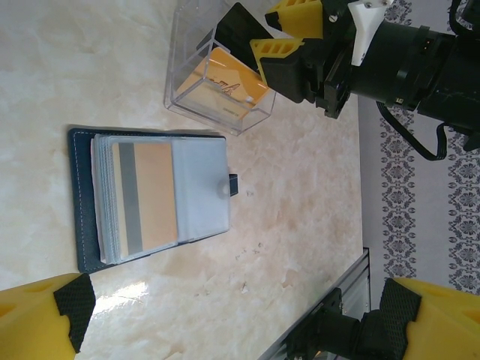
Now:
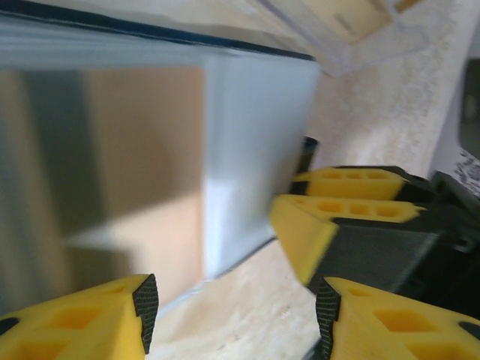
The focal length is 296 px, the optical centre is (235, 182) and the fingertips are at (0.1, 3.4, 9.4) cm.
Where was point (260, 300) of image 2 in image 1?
[219, 269]
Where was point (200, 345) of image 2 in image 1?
[182, 286]
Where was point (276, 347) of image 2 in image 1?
[242, 317]
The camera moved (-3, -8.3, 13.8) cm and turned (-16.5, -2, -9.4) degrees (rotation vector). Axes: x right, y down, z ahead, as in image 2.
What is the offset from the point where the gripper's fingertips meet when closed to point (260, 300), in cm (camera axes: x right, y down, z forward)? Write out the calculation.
Match in image 1: (219, 269)
Lens distortion: small
With the camera's turn undone = (219, 269) rotated by (16.5, 2, 9.4) degrees = (223, 179)
Shift in y = 179 − 300 = -121 px
Pixels from centre = 179 − 182 = -3 px
Depth = (focal length × move down − pixels from centre × move ahead) / shift = (296 × (-8.3) − (-3) × 13.8) / (-121) = (-2456.8 − (-41.4)) / (-121) = -2415.4 / (-121) = 20.0 cm
Right of the camera = (x − centre x) × depth / focal length = (260 − 235) × 20.0 / 296 = 1.7 cm
Down from the camera = (y − centre y) × depth / focal length = (300 − 182) × 20.0 / 296 = 8.0 cm
Offset = (right, down, depth) − fingertips = (1.7, 8.0, 20.0) − (0.1, 3.4, 9.4) = (1.6, 4.6, 10.6) cm
Would the fingertips close on that exact spot? no
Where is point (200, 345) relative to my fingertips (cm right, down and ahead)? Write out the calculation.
Match in image 1: (182, 286)
Lens distortion: small
With the camera's turn undone = (182, 286) rotated by (16.5, 2, 9.4) degrees = (187, 188)
Shift in y = 188 − 345 = -157 px
Pixels from centre = 188 − 182 = 6 px
Depth = (focal length × move down − pixels from centre × move ahead) / shift = (296 × (-8.3) − 6 × 13.8) / (-157) = (-2456.8 − 82.8) / (-157) = -2539.6 / (-157) = 16.2 cm
Right of the camera = (x − centre x) × depth / focal length = (200 − 235) × 16.2 / 296 = -1.9 cm
Down from the camera = (y − centre y) × depth / focal length = (345 − 182) × 16.2 / 296 = 8.9 cm
Offset = (right, down, depth) − fingertips = (-1.9, 8.9, 16.2) − (0.1, 3.4, 9.4) = (-2.0, 5.5, 6.8) cm
Would the fingertips close on that exact spot? no
